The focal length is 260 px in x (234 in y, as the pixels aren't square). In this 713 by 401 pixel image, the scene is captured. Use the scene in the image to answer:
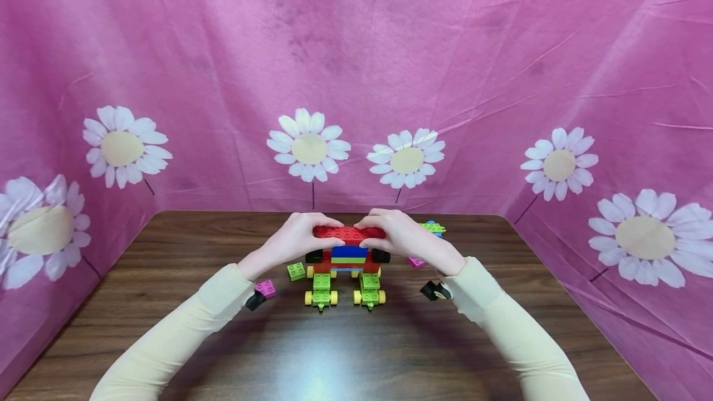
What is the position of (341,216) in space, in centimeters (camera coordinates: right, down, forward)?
(-2.7, 5.0, 75.9)

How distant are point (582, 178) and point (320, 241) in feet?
1.889

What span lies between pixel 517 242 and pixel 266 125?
721mm

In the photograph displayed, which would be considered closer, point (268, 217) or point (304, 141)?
point (304, 141)

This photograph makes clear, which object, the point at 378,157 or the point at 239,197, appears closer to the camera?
the point at 378,157

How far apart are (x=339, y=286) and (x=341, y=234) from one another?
0.178 metres

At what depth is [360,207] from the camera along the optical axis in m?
0.722

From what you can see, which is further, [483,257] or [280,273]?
[483,257]

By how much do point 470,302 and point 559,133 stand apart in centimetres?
52.4

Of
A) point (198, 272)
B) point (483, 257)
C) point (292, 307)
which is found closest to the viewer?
point (292, 307)

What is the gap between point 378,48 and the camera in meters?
0.422

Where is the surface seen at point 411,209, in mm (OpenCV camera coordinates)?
(176, 29, 748)

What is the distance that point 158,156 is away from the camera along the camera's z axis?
571mm

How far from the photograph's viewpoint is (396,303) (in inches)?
20.47

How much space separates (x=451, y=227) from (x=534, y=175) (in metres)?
0.256

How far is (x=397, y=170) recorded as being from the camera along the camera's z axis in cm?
62.5

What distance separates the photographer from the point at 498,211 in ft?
2.563

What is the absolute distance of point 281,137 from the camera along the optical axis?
53.9cm

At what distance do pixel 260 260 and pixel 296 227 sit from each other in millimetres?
70

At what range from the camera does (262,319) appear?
0.469 metres

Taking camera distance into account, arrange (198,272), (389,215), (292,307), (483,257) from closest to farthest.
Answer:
(389,215) → (292,307) → (198,272) → (483,257)

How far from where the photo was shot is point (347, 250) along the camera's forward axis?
0.450 m

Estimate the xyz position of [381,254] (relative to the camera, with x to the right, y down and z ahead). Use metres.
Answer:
(0.059, 0.112, 0.486)
